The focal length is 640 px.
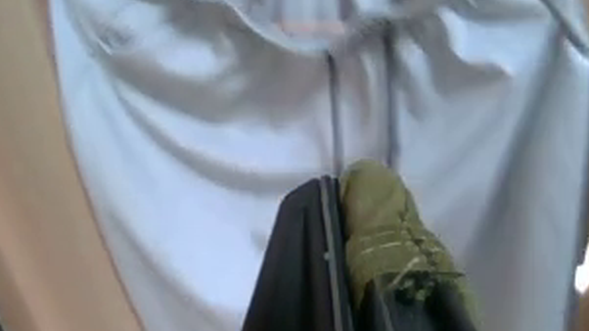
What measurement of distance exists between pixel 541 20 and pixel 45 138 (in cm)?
46.6

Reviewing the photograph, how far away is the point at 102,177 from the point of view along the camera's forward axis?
61.4 centimetres

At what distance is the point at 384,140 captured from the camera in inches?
19.95

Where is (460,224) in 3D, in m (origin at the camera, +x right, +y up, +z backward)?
(0.138, -0.050, -0.541)

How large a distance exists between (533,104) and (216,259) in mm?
322

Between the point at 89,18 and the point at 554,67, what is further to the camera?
the point at 89,18

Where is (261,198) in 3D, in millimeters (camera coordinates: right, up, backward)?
(-34, -32, -607)

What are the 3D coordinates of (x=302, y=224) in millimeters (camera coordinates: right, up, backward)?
(1, -11, -114)

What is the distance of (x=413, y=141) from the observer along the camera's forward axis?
0.502 metres

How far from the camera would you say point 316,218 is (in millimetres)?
113

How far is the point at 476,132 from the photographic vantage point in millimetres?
484

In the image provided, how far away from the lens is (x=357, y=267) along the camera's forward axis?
0.336 feet

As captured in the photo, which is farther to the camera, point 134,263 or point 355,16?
point 134,263

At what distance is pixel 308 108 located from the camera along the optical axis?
541 mm

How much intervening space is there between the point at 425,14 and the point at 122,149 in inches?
12.32

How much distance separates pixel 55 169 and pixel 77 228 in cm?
7.8

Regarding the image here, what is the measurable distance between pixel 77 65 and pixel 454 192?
0.354 m

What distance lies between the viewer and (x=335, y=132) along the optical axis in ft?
1.714

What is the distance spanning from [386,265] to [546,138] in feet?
1.397

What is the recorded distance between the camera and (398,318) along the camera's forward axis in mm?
93

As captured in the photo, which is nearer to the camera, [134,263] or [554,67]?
[554,67]
